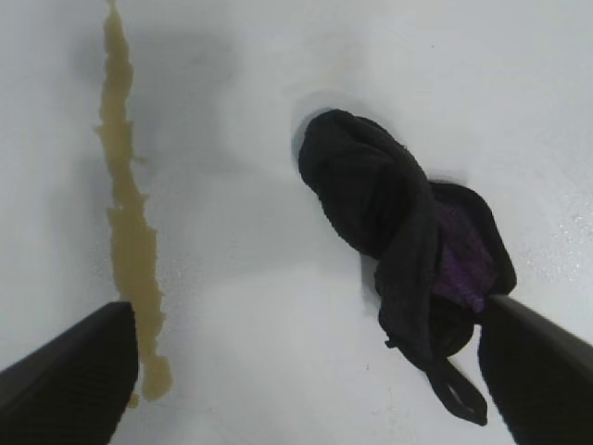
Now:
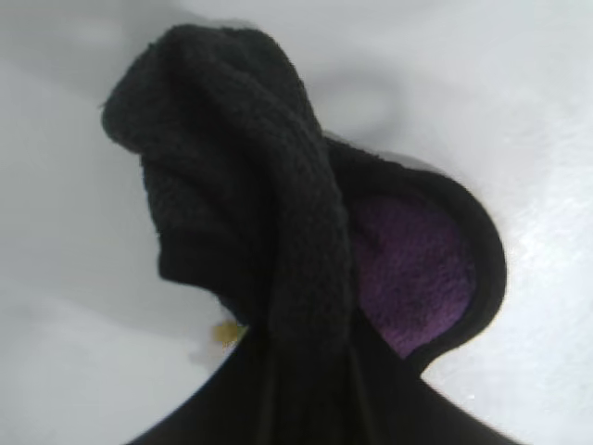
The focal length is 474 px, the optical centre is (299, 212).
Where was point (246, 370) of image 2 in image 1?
on the gripper
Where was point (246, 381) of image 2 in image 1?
on the gripper
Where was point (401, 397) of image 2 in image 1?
on the gripper
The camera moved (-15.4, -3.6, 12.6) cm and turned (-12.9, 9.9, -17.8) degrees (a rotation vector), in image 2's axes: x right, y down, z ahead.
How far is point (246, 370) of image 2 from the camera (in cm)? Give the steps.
Match in image 1: it moves with the camera, so can't triangulate
Depth ≈ 8.5 cm
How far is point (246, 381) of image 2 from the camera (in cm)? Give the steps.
Match in image 1: it moves with the camera, so can't triangulate
Depth ≈ 8.1 cm
